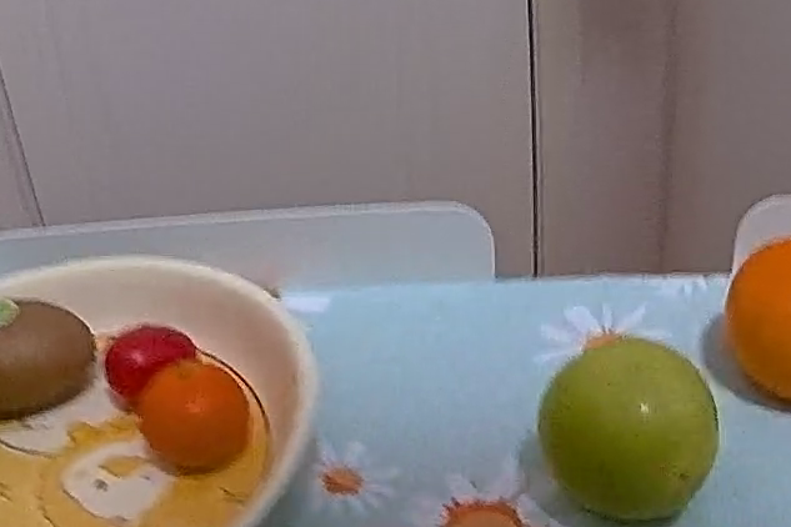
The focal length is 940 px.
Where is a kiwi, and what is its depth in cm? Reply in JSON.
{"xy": [26, 354], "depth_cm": 32.9}
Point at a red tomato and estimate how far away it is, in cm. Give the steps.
Location: (136, 354)
Opposite edges: (108, 383), (178, 330)
Size in pixels = √((178 − 108)² + (383 − 330)²) = 88 px
Real size ≈ 3.2 cm
Distance from the camera = focal length × real size / size in pixels = 940 × 3.2 / 88 = 34.2 cm
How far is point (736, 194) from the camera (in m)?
0.948
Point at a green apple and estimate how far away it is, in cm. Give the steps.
Location: (630, 416)
Opposite edges: (628, 337), (628, 520)
Size in pixels = 520 − 337 = 183 px
Real size ≈ 5.4 cm
Distance from the camera = focal length × real size / size in pixels = 940 × 5.4 / 183 = 27.7 cm
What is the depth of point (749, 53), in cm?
84.5
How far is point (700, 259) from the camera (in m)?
1.148
